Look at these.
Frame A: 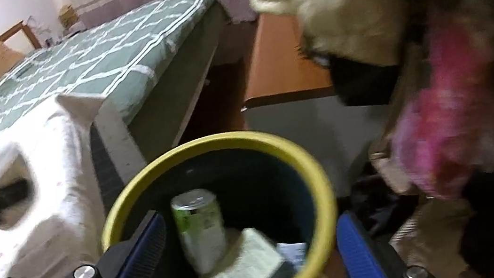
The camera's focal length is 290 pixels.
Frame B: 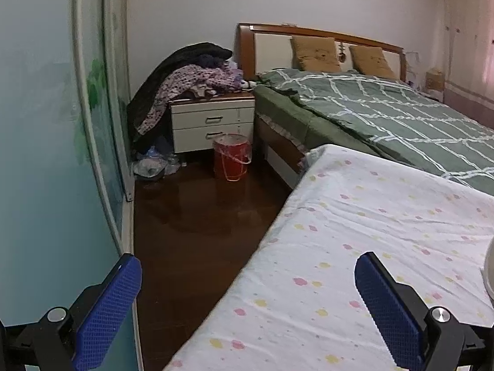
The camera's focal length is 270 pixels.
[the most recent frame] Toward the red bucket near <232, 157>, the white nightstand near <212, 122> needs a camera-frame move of 6 inches to the right, 10 inches down and 4 inches back.
